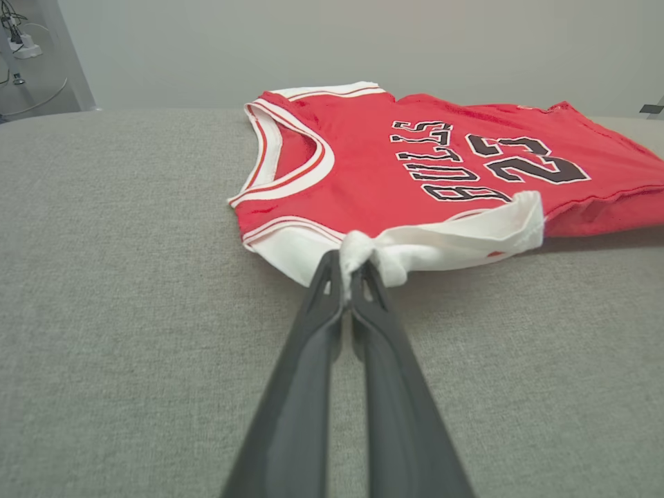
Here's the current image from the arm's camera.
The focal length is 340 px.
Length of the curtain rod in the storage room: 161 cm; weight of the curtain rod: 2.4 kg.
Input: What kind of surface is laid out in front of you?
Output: A plain grey, fabric-like surface
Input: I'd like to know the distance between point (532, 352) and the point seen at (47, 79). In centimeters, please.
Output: 176.1 centimetres
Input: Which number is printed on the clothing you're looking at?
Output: 23
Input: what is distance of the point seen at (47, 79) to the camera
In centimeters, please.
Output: 123.6 centimetres
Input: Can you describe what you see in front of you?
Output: A red sleeveless jersey with white trim is lying on a grey surface, and my dark gripper is at a white part of it. There is a pale wall or panel behind, with some white cables and a plug in the top left corner.
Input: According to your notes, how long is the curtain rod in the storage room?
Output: 161 cm
